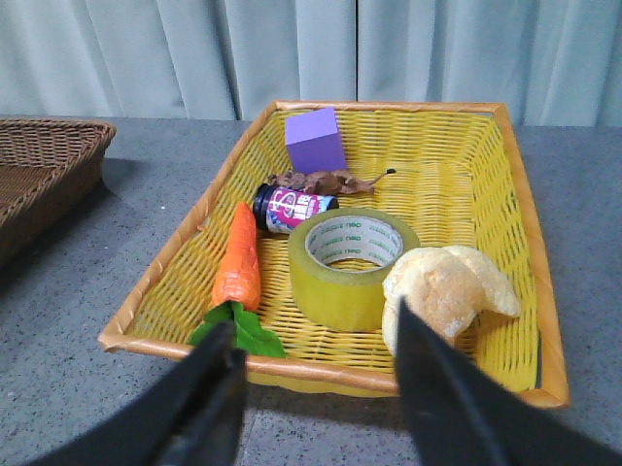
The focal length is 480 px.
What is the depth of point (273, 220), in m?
0.48
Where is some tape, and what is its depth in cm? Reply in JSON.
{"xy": [342, 300], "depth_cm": 36.5}
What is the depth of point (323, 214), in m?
0.44
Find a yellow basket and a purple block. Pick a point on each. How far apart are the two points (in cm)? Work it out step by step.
Yellow basket: at (459, 188), depth ≈ 54.2 cm
Purple block: at (314, 143), depth ≈ 52.7 cm
Gap in the image plane ≈ 17.1 cm
Depth gap = 54.2 − 52.7 = 1.5 cm
Straight-line distance = √(gap in the image plane² + depth gap²) = √(17.1² + 1.5²) = 17.2 cm
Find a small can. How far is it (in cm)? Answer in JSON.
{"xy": [282, 208], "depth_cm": 47.4}
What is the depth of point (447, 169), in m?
0.58
